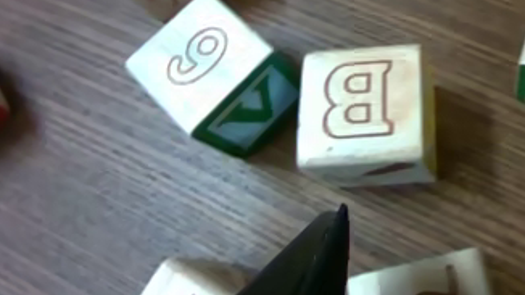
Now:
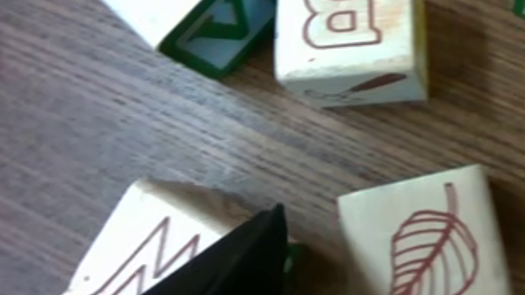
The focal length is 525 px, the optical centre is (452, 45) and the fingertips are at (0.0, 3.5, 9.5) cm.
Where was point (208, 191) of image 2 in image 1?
[230, 266]
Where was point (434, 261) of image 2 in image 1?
out of view
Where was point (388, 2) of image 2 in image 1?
[400, 96]
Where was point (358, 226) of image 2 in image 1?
out of view
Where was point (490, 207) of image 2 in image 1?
[487, 289]
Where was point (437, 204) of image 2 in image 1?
[439, 286]
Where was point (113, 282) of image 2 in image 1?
out of view
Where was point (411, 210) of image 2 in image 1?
[415, 291]
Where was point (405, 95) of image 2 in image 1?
[415, 178]
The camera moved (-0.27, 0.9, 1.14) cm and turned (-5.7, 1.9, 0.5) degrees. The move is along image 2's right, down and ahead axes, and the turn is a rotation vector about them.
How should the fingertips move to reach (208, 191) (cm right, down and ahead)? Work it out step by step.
In image 1: (230, 266)
Lens distortion: small, but there's too little parallax to triangulate reliably
Estimated depth ≈ 12.7 cm
Right of the camera = (x - centre x) · depth / focal length = (208 - 452) · 12.7 / 525 = -5.9 cm
Down from the camera = (y - centre y) · depth / focal length = (191 - 45) · 12.7 / 525 = 3.5 cm
From the fingertips = (right, down, depth) - fingertips = (-5.9, 3.5, 12.7) - (0.0, 3.5, 9.5) = (-5.9, 0.0, 3.2) cm
Between the fingers? no
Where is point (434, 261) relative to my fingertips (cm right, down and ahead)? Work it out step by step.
In image 1: out of view, so can't triangulate
Estimated depth ≈ 9.6 cm
Right of the camera = (x - centre x) · depth / focal length = (434 - 452) · 9.6 / 525 = -0.3 cm
Down from the camera = (y - centre y) · depth / focal length = (261 - 45) · 9.6 / 525 = 3.9 cm
From the fingertips = (right, down, depth) - fingertips = (-0.3, 3.9, 9.6) - (0.0, 3.5, 9.5) = (-0.3, 0.4, 0.1) cm
Between the fingers? yes
